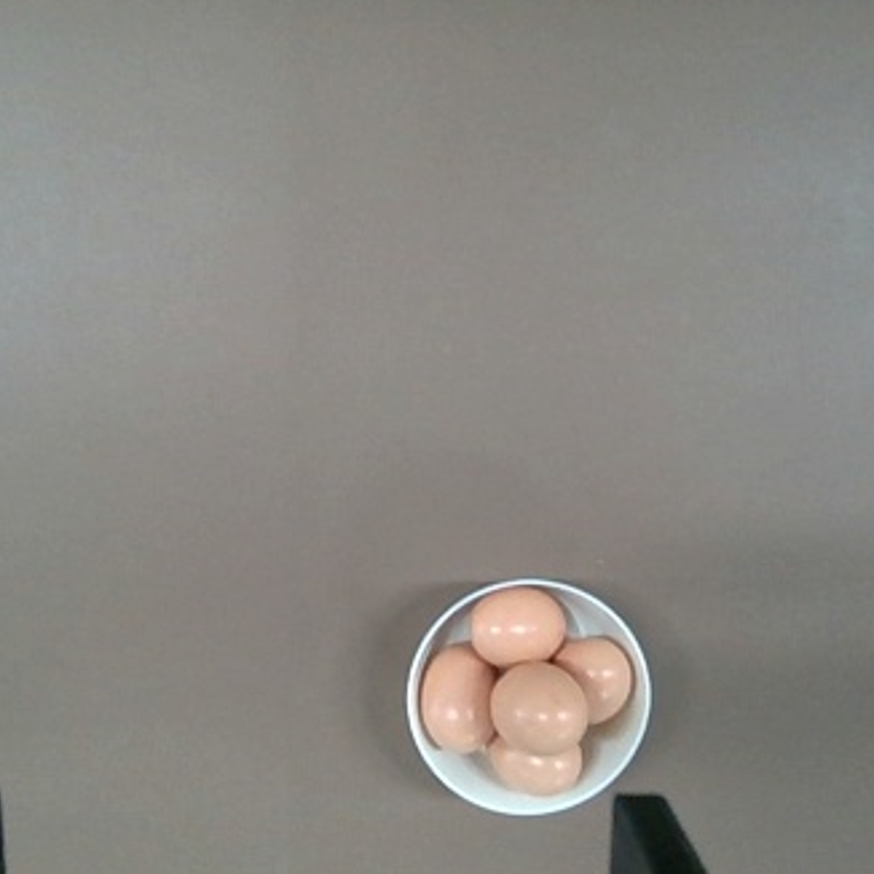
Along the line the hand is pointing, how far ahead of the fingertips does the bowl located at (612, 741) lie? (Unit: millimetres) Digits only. 339
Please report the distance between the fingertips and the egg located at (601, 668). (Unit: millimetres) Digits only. 366
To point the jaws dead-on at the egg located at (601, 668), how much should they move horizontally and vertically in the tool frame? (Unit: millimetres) right by 120 / down by 92
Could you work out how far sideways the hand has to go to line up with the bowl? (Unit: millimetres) right by 128
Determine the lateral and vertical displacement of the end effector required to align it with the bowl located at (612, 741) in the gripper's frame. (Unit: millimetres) right by 128 / down by 132
